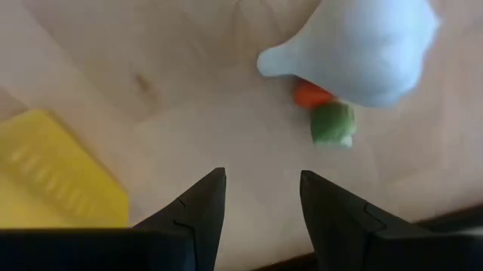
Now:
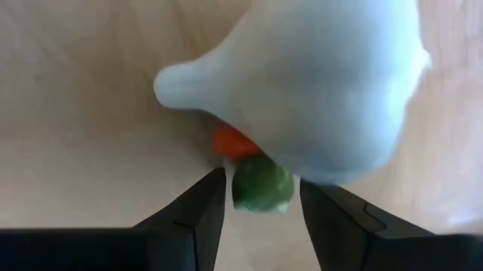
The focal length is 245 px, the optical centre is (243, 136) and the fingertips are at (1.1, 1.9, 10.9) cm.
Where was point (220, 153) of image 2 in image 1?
[301, 104]
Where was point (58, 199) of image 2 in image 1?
[192, 148]
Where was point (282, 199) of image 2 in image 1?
[347, 133]
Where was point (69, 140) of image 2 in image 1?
[201, 106]
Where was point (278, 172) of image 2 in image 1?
[344, 113]
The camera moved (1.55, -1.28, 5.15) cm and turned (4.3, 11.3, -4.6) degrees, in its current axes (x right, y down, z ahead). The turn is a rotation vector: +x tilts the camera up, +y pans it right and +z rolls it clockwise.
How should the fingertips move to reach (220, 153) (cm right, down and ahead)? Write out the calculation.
Same point in image 1: (301, 104)
Lens distortion: small
Without the rotation = (301, 104) rotated by (-4.3, -11.3, 4.6) degrees = (253, 126)
Parallax in x = 253 - 220 = 33 px
Pixels from centre = 253 - 243 = 10 px
Depth = (focal length * move right - pixels from centre * move ahead) / parallax = (245 * 1.55 - 10 * 5.15) / 33 = (379.75 - 51.5) / 33 = 328.25 / 33 = 9.9 cm
Right of the camera = (x - centre x) * depth / focal length = (220 - 243) * 9.9 / 245 = -0.9 cm
Down from the camera = (y - centre y) * depth / focal length = (153 - 136) * 9.9 / 245 = 0.7 cm
From the fingertips = (right, down, depth) - fingertips = (-0.9, 0.7, 9.9) - (1.1, 1.9, 10.9) = (-2.0, -1.2, -1.0) cm
Between the fingers? maybe
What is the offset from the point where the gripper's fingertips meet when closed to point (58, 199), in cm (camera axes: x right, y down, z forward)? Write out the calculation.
Same point in image 1: (192, 148)
Lens distortion: small
Without the rotation = (192, 148) rotated by (-4.3, -11.3, 4.6) degrees = (137, 161)
Parallax in x = 137 - 58 = 79 px
Pixels from centre = 137 - 243 = -106 px
Depth = (focal length * move right - pixels from centre * move ahead) / parallax = (245 * 1.55 - (-106) * 5.15) / 79 = (379.75 - (-545.9)) / 79 = 925.65 / 79 = 11.7 cm
Right of the camera ~ -9.0 cm
Down from the camera ~ 3.0 cm
From the fingertips = (right, down, depth) - fingertips = (-9.0, 3.0, 11.7) - (1.1, 1.9, 10.9) = (-10.1, 1.1, 0.8) cm
Between the fingers? no
